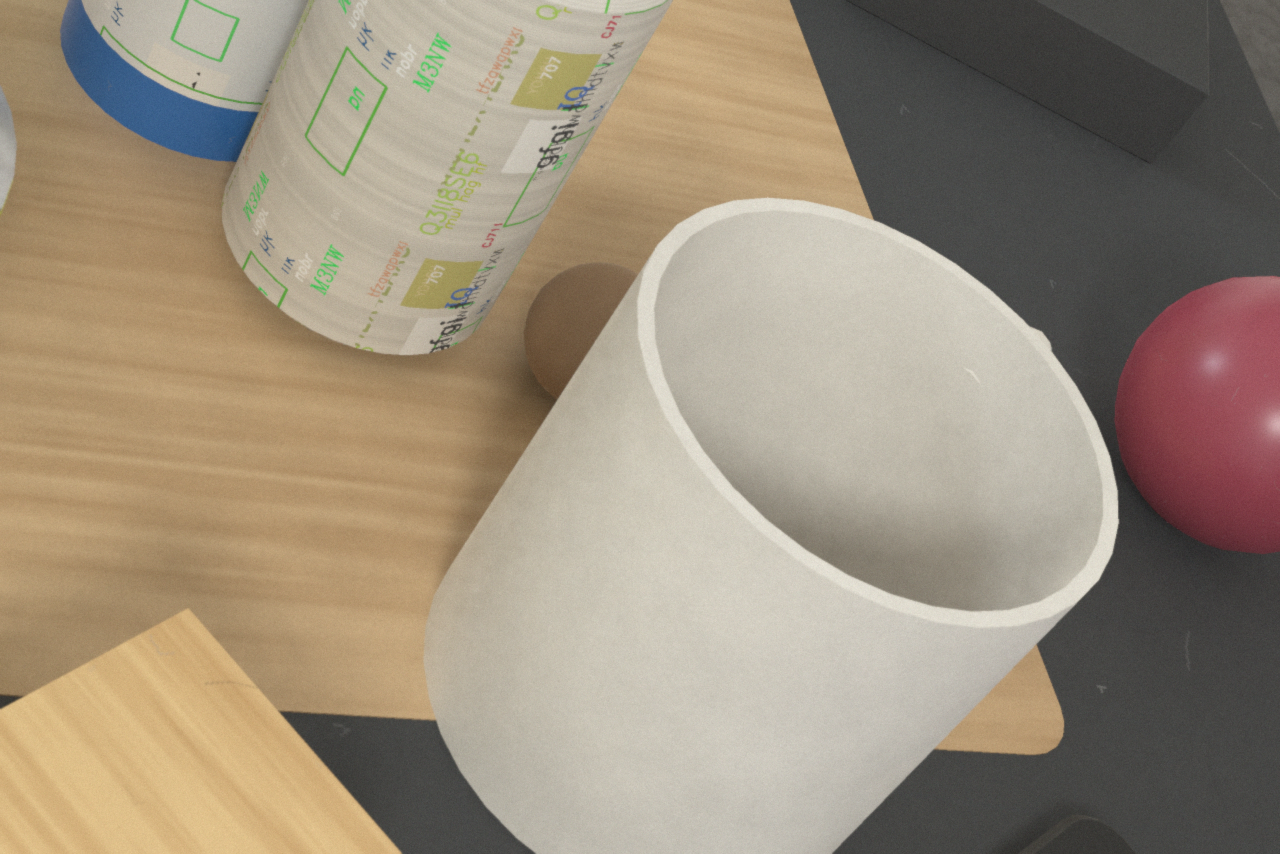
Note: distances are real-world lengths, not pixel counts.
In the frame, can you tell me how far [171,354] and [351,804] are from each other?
0.143 m

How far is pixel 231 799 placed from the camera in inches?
12.24

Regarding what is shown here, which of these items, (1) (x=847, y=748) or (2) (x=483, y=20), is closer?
(1) (x=847, y=748)

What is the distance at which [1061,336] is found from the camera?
0.574 meters

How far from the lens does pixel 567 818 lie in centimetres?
38.9

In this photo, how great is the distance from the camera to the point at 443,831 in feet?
1.288

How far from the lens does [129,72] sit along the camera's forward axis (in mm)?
462

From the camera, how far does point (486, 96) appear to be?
1.325 feet

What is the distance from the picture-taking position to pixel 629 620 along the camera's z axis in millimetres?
361

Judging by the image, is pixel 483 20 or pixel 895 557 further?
pixel 895 557

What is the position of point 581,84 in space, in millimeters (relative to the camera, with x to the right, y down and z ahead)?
(-11, -62, 408)

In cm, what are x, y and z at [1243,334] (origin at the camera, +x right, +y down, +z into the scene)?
(13.5, -2.1, 50.4)

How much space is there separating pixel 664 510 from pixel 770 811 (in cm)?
6.3

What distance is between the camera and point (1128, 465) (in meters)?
0.529

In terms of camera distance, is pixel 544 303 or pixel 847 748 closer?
pixel 847 748

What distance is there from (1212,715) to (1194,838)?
1.49 inches

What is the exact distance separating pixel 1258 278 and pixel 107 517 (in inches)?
10.68
